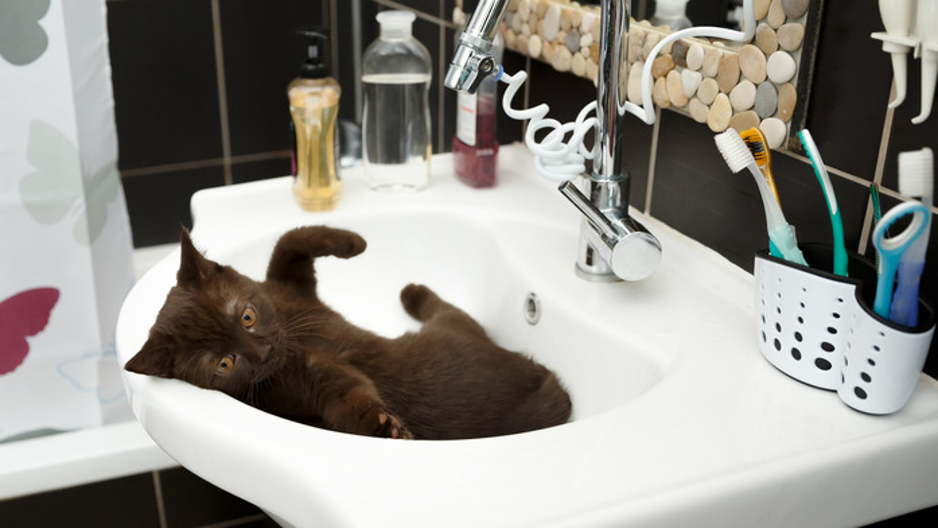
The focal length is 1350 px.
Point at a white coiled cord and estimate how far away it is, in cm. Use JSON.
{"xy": [553, 142], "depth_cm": 113.1}
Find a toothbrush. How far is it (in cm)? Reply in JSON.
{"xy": [917, 249], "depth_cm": 88.6}
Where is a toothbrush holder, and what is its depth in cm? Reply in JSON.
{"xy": [837, 330], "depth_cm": 94.8}
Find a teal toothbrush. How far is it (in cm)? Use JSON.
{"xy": [829, 202], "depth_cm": 95.6}
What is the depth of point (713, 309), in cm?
110.1
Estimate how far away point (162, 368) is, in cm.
96.5
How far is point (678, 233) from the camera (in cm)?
122.0
